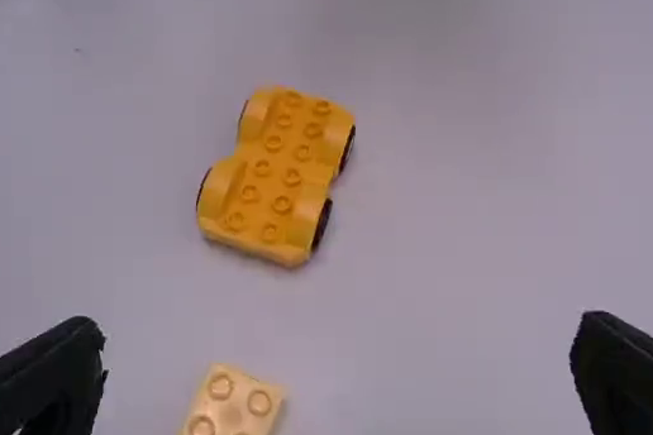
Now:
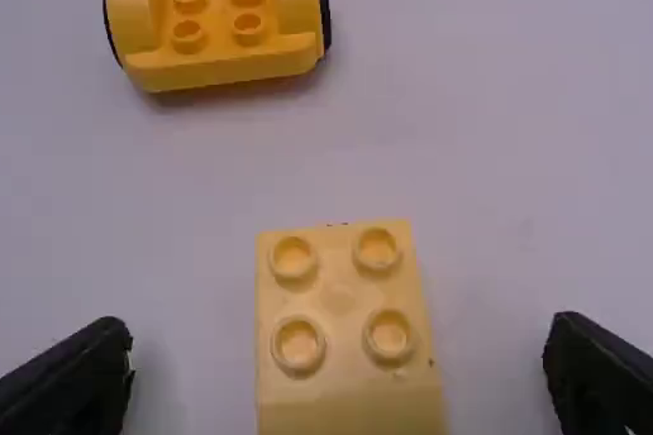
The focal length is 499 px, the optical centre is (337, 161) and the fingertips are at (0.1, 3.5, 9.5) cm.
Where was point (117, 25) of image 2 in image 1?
[203, 199]
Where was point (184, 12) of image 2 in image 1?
[242, 202]
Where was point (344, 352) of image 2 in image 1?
out of view
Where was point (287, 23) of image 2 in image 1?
[290, 239]
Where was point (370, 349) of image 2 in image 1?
out of view
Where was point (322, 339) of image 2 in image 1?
[212, 432]
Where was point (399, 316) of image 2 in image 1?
out of view
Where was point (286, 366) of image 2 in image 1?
out of view
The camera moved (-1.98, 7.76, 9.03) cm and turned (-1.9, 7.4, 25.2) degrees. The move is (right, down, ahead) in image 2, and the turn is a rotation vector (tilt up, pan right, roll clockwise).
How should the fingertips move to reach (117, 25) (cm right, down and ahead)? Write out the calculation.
In image 1: (203, 199)
Lens distortion: small
Without the rotation = (203, 199) rotated by (1.9, -7.4, -25.2) degrees = (161, 254)
Disparity in y = 254 - 25 = 229 px
Pixels from centre = 254 - 161 = 93 px
Depth = (focal length · move down - pixels from centre · move ahead) / disparity = (499 · 7.76 - 93 · 9.03) / 229 = (3872.24 - 839.79) / 229 = 3032.45 / 229 = 13.2 cm
Right of the camera = (x - centre x) · depth / focal length = (117 - 337) · 13.2 / 499 = -5.8 cm
Down from the camera = (y - centre y) · depth / focal length = (25 - 161) · 13.2 / 499 = -3.6 cm
From the fingertips = (right, down, depth) - fingertips = (-5.8, -3.6, 13.2) - (0.1, 3.5, 9.5) = (-5.9, -7.1, 3.7) cm
Would closing now pinch that exact spot? no
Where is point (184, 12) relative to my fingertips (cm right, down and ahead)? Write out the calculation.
In image 1: (242, 202)
Lens distortion: small
Without the rotation = (242, 202) rotated by (1.9, -7.4, -25.2) degrees = (200, 239)
Disparity in y = 239 - 12 = 227 px
Pixels from centre = 239 - 161 = 78 px
Depth = (focal length · move down - pixels from centre · move ahead) / disparity = (499 · 7.76 - 78 · 9.03) / 227 = (3872.24 - 704.34) / 227 = 3167.9 / 227 = 14.0 cm
Right of the camera = (x - centre x) · depth / focal length = (184 - 337) · 14.0 / 499 = -4.3 cm
Down from the camera = (y - centre y) · depth / focal length = (12 - 161) · 14.0 / 499 = -4.2 cm
From the fingertips = (right, down, depth) - fingertips = (-4.3, -4.2, 14.0) - (0.1, 3.5, 9.5) = (-4.4, -7.7, 4.5) cm
Would closing now pinch that exact spot? no
